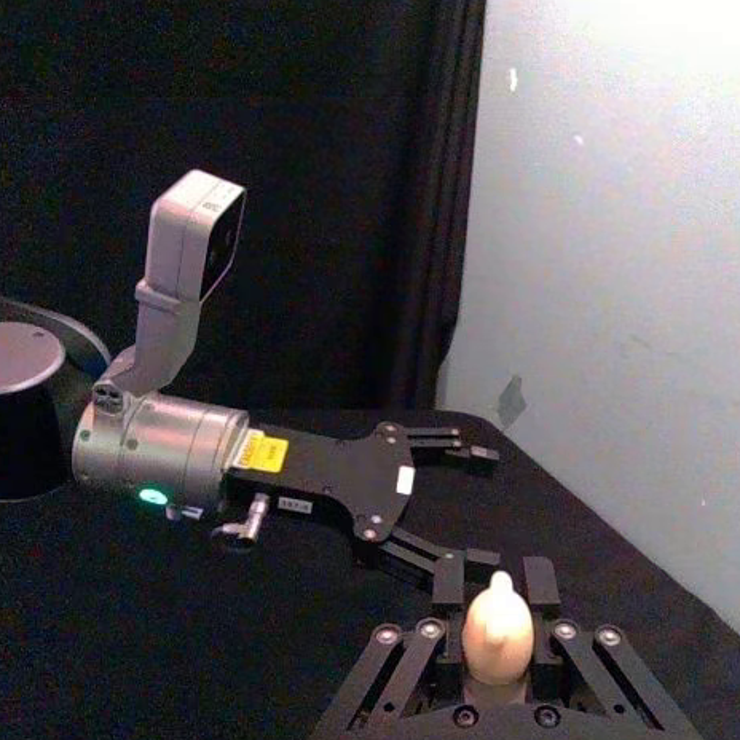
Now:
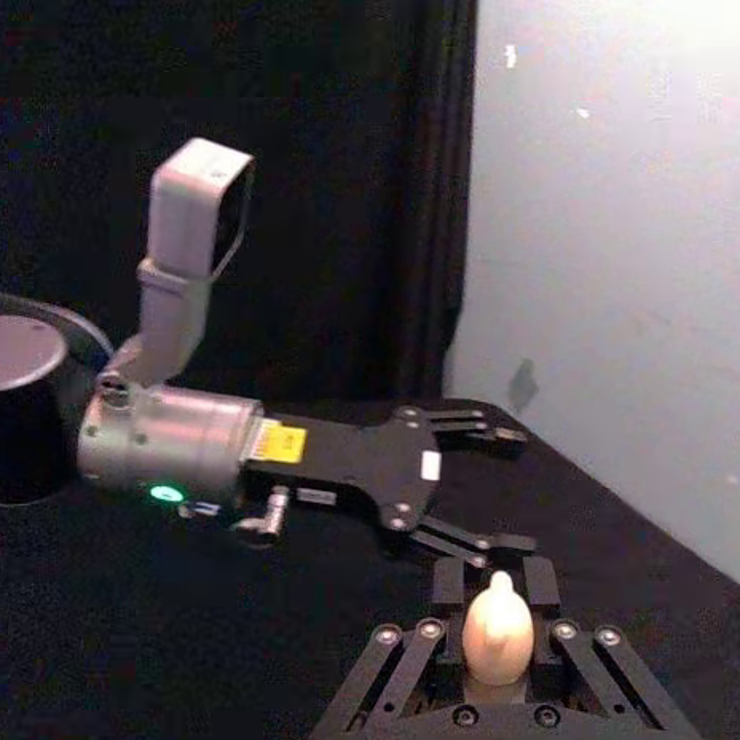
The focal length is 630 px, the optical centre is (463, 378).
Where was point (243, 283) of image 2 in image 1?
[243, 287]
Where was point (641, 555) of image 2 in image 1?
[613, 572]
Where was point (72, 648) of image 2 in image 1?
[57, 638]
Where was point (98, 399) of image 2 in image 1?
[92, 405]
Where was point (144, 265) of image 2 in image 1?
[140, 286]
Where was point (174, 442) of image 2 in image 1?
[163, 448]
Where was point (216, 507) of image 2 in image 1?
[200, 511]
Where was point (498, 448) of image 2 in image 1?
[473, 466]
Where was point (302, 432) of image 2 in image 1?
[284, 444]
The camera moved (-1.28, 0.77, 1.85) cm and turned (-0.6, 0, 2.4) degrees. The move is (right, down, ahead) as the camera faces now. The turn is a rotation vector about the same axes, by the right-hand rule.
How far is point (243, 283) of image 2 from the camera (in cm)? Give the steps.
Same point in image 1: (243, 287)
Lens distortion: small
Corrected for the turn = (243, 287) rotated by (0.6, 0, -2.4) degrees = (239, 290)
Shift in y = 290 - 283 = 7 px, too small to triangulate
Estimated depth ~ 90.1 cm
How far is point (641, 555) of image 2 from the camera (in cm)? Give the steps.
Same point in image 1: (613, 572)
Lens distortion: small
Corrected for the turn = (613, 572) rotated by (0.6, 0, -2.4) degrees = (620, 558)
Shift in x = 620 - 641 = -21 px
Pixels from centre = 620 - 463 = 157 px
Depth = (focal length * move right - pixels from centre * move ahead) / shift = (630 * (-1.28) - 157 * 1.85) / (-21) = (-806.4 - 290.45) / (-21) = -1096.85 / (-21) = 52.2 cm
